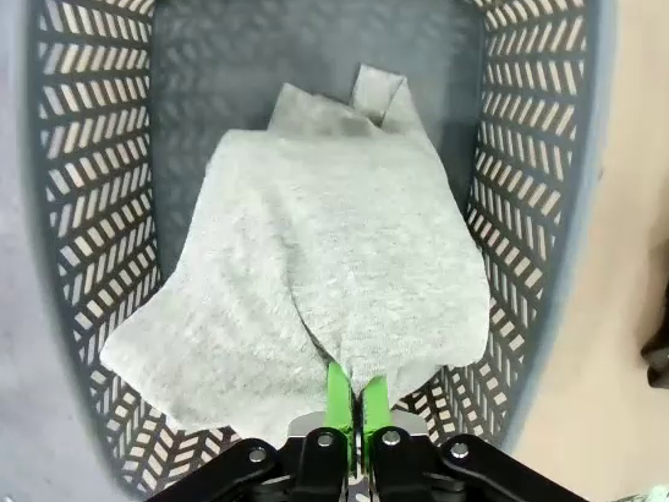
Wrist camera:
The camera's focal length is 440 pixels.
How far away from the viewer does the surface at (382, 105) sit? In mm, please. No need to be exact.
239
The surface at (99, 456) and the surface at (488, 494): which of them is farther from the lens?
surface at (99, 456)
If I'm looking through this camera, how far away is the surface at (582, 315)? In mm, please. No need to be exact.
314
